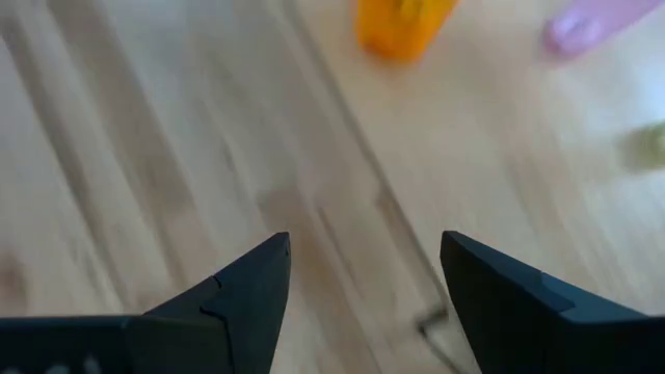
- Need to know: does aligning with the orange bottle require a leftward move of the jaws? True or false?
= False
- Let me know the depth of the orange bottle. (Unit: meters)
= 0.149
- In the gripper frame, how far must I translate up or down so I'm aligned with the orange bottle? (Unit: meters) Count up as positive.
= +0.072
